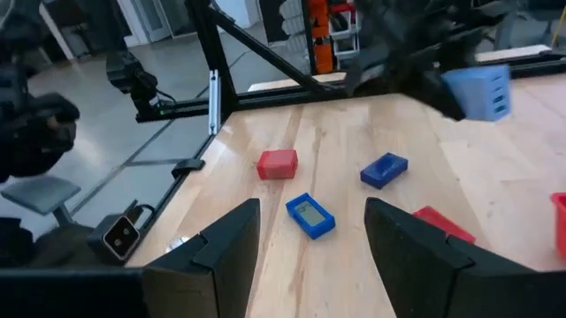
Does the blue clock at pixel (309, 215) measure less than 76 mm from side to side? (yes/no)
Yes

